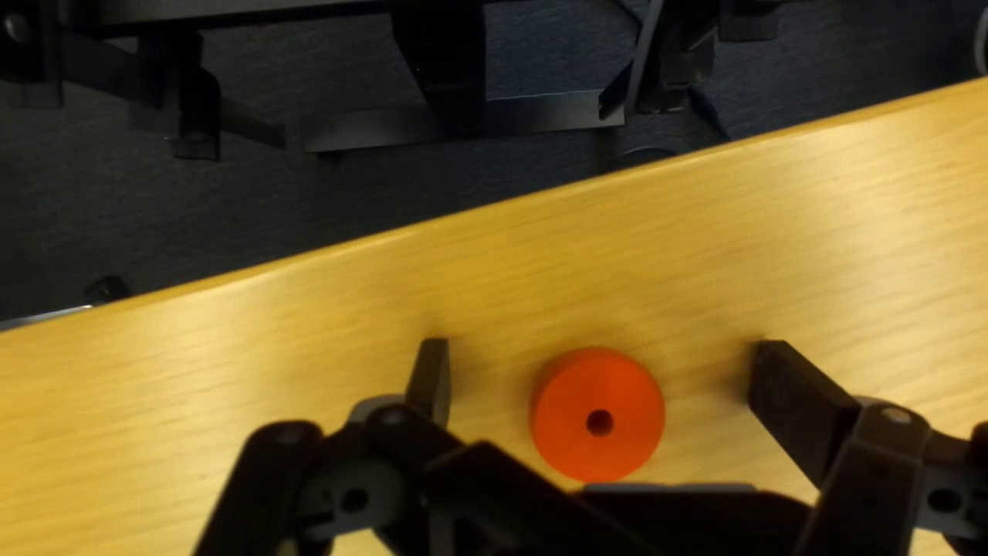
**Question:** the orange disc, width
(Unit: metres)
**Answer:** 0.036

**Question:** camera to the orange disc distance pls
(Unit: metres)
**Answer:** 0.152

